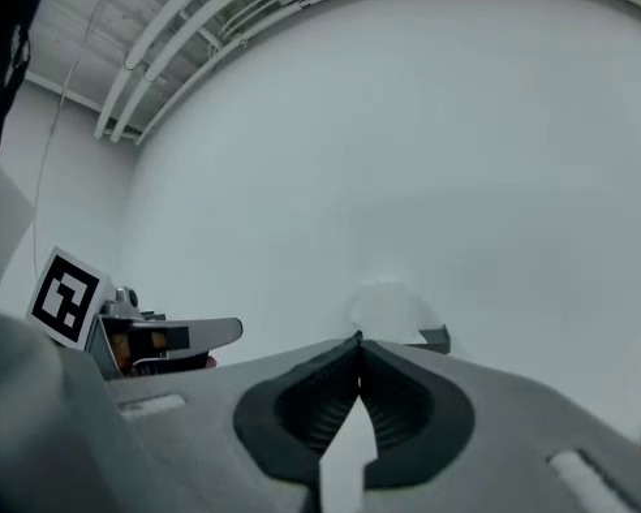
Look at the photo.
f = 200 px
Which is at a greater distance from the camera, the holder at (434, 336) or the spot at pixel (267, 86)?
The spot at pixel (267, 86).
Give me the range from the camera to the spot at pixel (224, 289).
23.2 in.
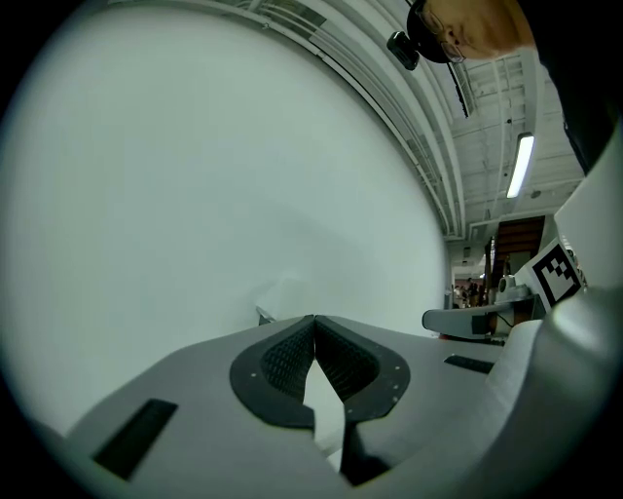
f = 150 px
Which is at a greater distance from the camera, the spot at pixel (312, 194) or the spot at pixel (260, 279)?
The spot at pixel (312, 194).
Give me the range from the camera to the roll at (289, 290).
14.3 in.
